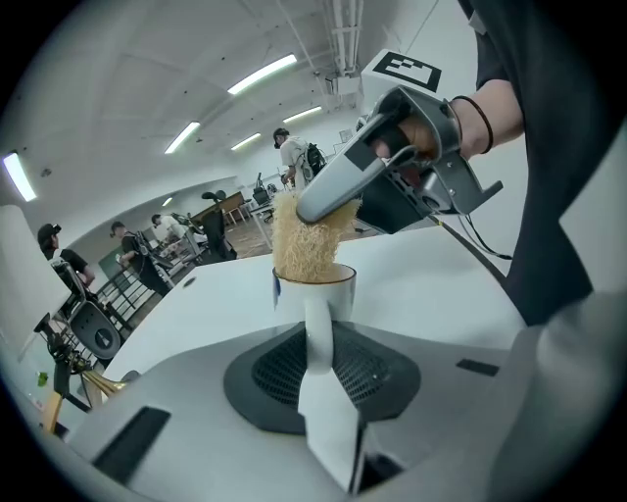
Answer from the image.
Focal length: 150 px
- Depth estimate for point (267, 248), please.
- Approximately 8.9 feet
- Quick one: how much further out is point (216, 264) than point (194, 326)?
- Approximately 0.9 feet
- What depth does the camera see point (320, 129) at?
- Approximately 14.8 feet
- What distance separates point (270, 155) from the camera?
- Approximately 15.9 feet
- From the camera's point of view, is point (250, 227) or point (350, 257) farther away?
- Point (250, 227)
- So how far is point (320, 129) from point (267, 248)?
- Approximately 15.8 feet
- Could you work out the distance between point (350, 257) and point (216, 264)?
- Approximately 1.7 feet
